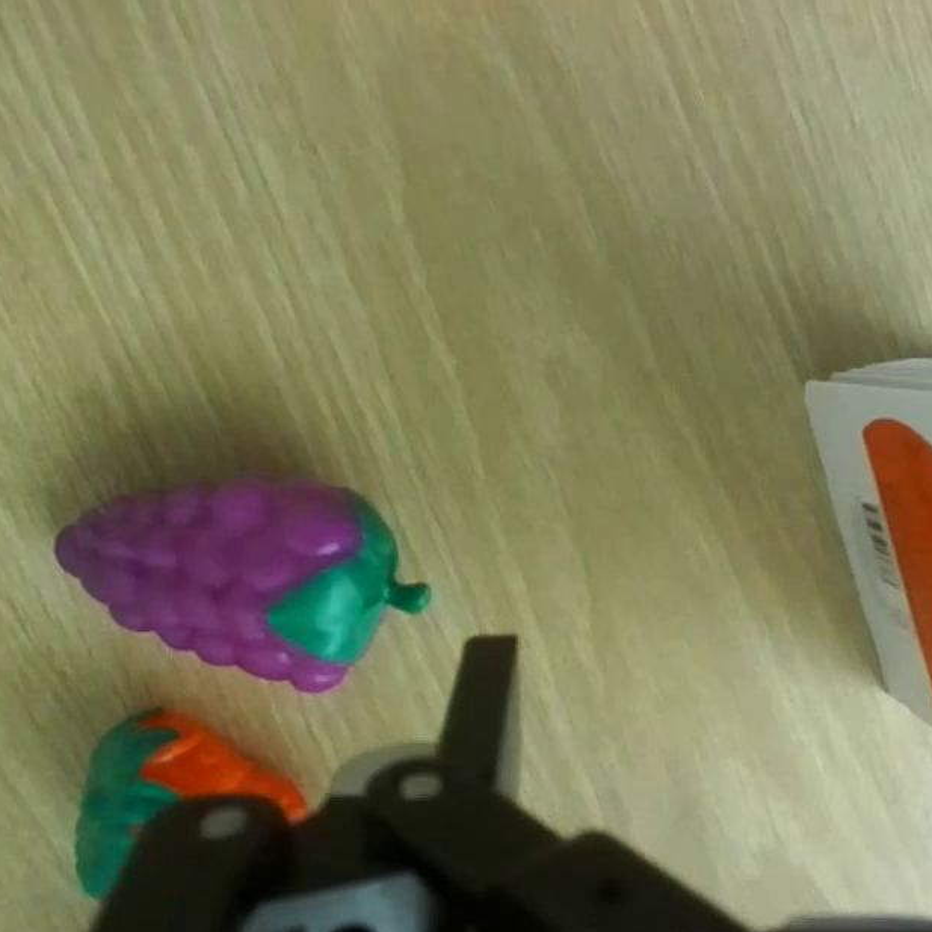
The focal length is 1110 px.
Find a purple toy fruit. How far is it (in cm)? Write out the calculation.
Pixel: (240, 567)
Endpoints: (82, 519), (386, 608)
Span in pixels = √((386 - 82)² + (608 - 519)²) = 317 px
Physical span ≈ 7.1 cm
Distance from the camera = focal length × physical span / span in pixels = 1110 × 7.1 / 317 = 24.9 cm
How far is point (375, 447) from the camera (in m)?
0.271
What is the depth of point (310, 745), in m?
0.282
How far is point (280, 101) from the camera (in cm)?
25.3
